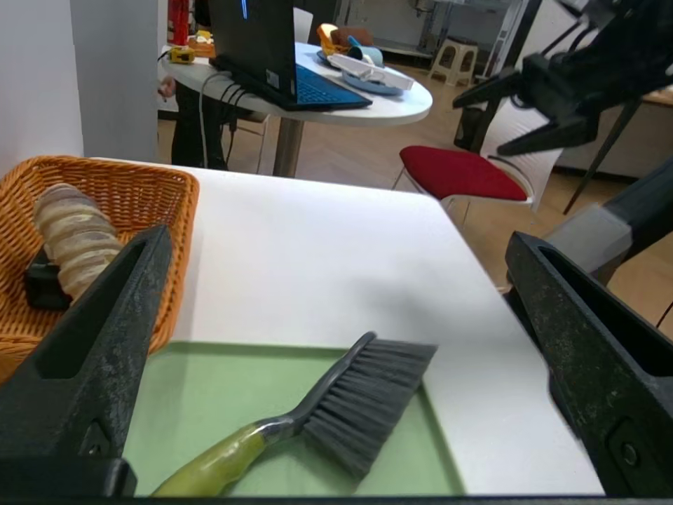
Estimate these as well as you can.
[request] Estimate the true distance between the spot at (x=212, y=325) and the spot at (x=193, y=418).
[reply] That's roughly 11.3 centimeters.
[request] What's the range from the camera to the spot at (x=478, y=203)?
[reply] Somewhere near 245.9 centimeters.
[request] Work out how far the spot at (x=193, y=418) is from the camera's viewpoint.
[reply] The camera is 36.7 centimeters from the spot at (x=193, y=418).
